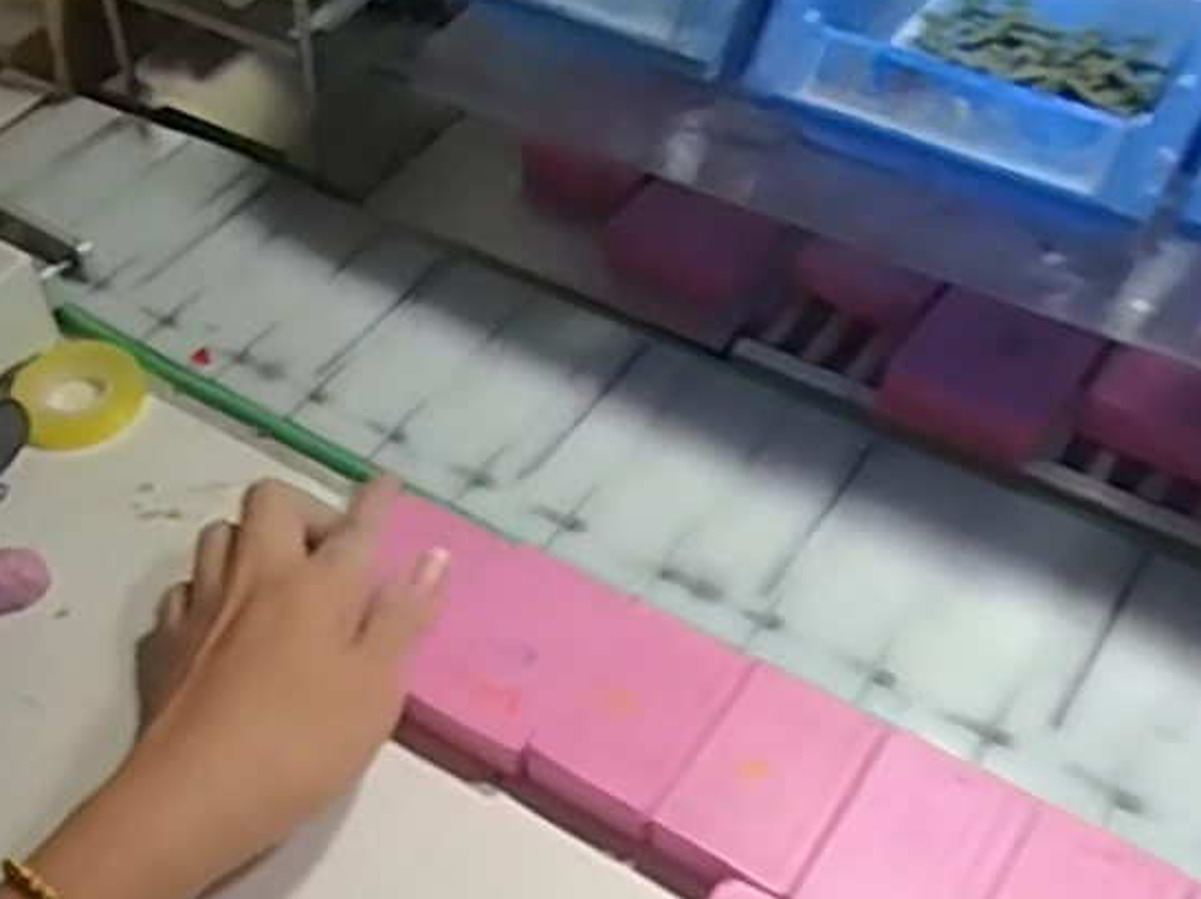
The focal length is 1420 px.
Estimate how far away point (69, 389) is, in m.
0.55
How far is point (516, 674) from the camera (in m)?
0.44
